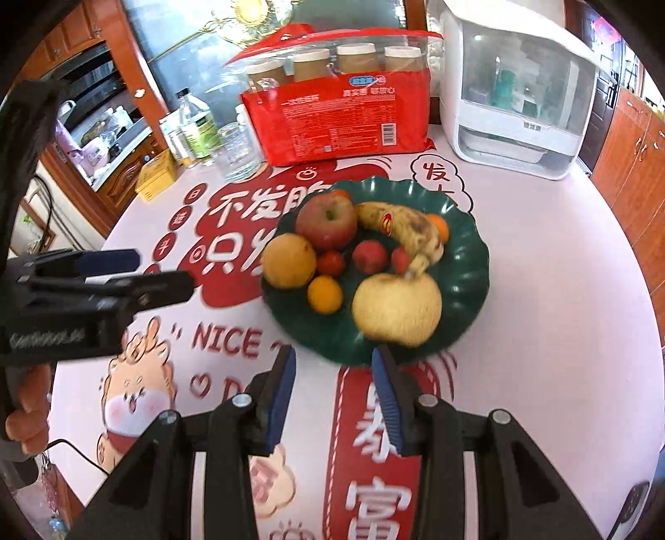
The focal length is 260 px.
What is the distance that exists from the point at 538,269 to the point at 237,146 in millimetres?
507

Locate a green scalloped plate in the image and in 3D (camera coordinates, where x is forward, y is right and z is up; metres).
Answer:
[465,290], at (0.217, 0.124, -0.005)

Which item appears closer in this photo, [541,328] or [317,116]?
[541,328]

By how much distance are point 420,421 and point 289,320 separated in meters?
0.17

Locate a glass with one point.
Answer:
[239,155]

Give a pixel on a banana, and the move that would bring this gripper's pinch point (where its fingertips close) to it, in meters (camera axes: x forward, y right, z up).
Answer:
(398, 231), offset (0.092, 0.058, 0.086)

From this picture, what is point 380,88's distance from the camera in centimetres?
27.2

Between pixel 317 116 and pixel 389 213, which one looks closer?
pixel 389 213

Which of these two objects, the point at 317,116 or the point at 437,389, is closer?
the point at 437,389

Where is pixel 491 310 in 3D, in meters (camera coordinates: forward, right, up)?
(0.224, 0.162, -0.026)

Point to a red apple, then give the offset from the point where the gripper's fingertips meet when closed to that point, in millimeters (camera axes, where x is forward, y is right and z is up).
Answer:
(328, 222), offset (116, -6, 99)

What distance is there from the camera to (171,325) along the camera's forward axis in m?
0.28

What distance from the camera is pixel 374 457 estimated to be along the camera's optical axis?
6.98 inches

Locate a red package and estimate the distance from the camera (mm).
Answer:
[344, 124], 328 mm

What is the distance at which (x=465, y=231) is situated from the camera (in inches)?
9.73

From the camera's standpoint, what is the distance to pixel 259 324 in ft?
0.85

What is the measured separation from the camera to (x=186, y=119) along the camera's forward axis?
0.40 m

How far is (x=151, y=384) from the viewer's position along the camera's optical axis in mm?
241

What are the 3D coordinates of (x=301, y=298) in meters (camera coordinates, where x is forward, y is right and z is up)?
(0.251, -0.031, -0.013)

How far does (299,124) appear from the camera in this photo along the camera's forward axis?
326 millimetres

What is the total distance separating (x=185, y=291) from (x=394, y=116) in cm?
36.3

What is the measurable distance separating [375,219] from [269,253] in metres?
0.11

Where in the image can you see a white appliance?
(519, 96)
